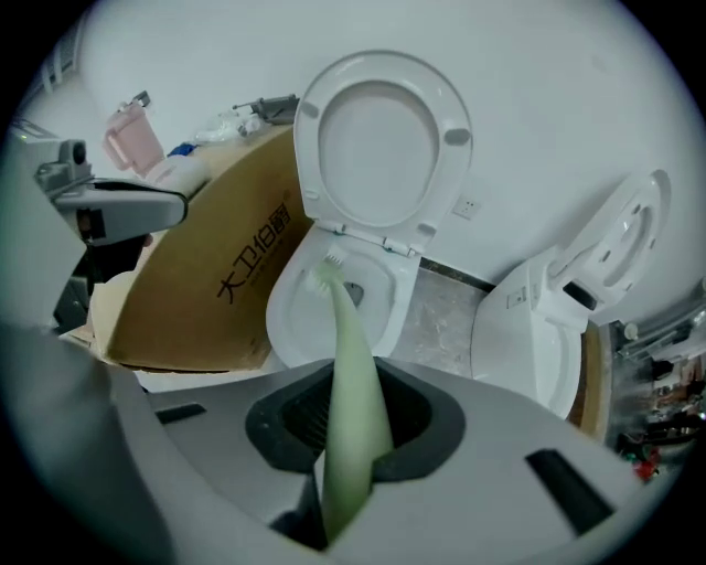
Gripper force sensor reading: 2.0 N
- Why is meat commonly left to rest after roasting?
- Resting allows the juices to redistribute, so that the meat remains moist when it is carved.
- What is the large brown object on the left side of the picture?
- It is a cardboard box with dark Chinese characters printed on it.
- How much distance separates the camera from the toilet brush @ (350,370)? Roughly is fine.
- About 85mm.
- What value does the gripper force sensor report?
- 2.0 N
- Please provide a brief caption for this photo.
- Robot gripper cleaning a white toilet
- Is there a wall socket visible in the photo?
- Yes, there is.
